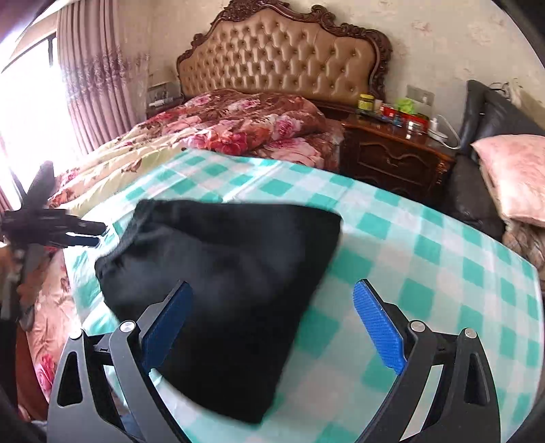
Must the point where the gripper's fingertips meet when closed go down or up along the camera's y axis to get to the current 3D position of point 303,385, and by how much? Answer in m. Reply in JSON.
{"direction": "down", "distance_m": 0.138}

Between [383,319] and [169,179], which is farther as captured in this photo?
[169,179]

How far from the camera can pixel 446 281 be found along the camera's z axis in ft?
0.812

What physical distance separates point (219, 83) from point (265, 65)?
55.3cm

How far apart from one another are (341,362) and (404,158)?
3.042 ft

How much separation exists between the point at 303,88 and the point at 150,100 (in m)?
1.941

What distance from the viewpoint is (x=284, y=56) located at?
1109 mm

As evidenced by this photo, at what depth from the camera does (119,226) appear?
40.8 cm

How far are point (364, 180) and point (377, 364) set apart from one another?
981 millimetres

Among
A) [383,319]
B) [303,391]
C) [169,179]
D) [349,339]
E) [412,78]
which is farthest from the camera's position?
[412,78]

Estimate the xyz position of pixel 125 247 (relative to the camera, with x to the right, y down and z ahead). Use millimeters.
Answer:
(-185, 26, 215)

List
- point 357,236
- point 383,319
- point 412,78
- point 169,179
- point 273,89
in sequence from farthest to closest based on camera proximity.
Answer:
point 273,89
point 412,78
point 169,179
point 357,236
point 383,319

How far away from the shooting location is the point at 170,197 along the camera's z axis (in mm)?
480

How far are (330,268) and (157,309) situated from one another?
257 mm

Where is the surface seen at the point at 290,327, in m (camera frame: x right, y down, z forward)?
(0.015, 0.091, 0.175)

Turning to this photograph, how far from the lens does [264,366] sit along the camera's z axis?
150 mm

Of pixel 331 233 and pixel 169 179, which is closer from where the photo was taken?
pixel 331 233

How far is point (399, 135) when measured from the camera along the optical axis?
0.773 meters

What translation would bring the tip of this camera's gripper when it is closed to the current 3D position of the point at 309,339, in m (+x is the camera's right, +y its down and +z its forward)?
(0.042, 0.097, 0.093)

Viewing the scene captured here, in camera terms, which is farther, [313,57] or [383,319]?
[313,57]

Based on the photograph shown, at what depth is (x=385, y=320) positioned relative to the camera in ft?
0.237

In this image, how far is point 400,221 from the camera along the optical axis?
1.175 ft

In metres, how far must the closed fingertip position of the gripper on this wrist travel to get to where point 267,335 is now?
0.065

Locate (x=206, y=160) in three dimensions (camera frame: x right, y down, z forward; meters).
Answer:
(-0.218, -0.215, 0.632)

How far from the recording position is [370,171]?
3.147ft

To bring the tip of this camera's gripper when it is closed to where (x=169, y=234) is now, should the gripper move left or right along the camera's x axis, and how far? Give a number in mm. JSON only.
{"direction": "left", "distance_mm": 127}

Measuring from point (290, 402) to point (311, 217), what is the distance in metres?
0.227
